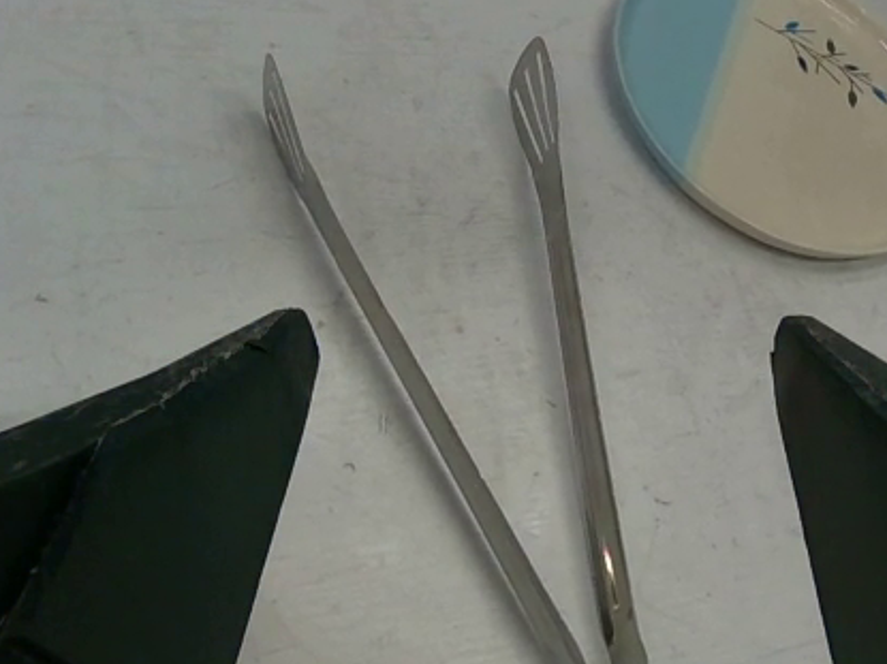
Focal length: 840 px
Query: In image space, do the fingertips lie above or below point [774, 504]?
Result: In the picture, the fingertips are above point [774, 504].
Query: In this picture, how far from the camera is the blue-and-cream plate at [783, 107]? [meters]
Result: About 0.457 meters.
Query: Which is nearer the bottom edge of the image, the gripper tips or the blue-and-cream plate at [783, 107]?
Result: The gripper tips are nearer the bottom of the image than the blue-and-cream plate at [783, 107].
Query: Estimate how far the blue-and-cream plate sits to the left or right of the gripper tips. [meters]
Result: About 0.120 meters right, I think.
